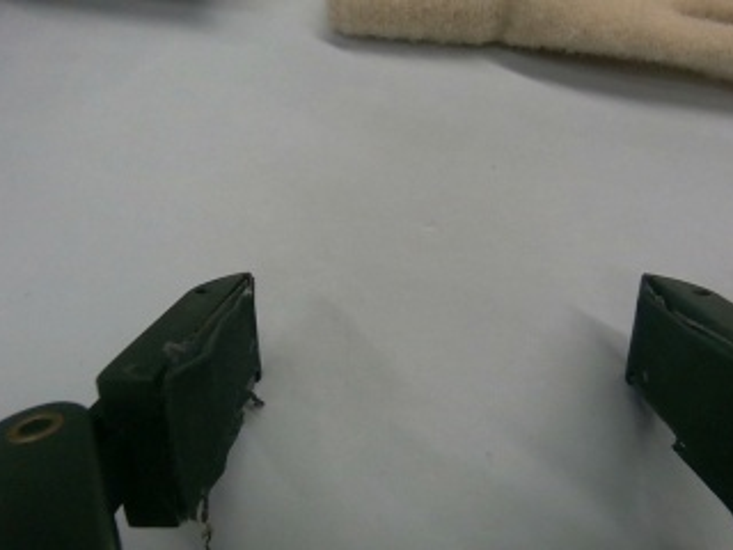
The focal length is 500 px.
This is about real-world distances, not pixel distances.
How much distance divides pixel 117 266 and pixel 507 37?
12.3cm

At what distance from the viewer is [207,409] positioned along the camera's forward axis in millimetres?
70

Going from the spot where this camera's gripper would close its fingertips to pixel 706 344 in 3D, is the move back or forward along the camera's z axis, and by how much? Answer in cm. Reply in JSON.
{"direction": "back", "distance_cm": 4.5}

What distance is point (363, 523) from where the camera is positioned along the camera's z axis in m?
0.092

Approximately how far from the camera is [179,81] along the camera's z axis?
152 millimetres

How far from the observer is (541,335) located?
0.107 metres

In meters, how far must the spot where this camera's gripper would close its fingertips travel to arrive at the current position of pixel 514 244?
0.024

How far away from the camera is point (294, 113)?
0.143 metres

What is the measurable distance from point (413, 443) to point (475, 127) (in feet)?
0.284

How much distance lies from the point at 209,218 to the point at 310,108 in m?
0.044

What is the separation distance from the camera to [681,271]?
0.112m

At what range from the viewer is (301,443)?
9.9 centimetres

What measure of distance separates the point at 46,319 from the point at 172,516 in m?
0.073

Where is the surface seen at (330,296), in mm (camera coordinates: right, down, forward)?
(-8, 5, 115)

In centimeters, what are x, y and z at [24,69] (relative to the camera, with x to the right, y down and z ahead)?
(-10.3, -6.2, 15.7)

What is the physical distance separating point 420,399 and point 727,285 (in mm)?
77

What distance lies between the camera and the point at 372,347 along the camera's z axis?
0.355 ft

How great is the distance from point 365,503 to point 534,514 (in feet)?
0.104

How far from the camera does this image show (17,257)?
12.5cm

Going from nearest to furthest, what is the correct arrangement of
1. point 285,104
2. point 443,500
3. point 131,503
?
point 131,503, point 443,500, point 285,104

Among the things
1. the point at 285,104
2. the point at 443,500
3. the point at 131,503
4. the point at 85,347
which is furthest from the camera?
the point at 285,104

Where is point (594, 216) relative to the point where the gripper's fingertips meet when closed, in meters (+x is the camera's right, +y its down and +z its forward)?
(0.040, -0.021, 0.009)

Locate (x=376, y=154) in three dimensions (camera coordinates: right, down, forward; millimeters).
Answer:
(3, -32, 134)

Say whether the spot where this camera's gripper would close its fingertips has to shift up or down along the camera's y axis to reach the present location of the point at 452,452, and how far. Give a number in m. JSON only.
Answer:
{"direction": "down", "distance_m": 0.028}

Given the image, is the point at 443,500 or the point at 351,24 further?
the point at 351,24

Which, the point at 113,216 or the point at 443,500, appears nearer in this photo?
the point at 443,500

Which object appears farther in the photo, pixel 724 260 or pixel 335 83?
pixel 335 83
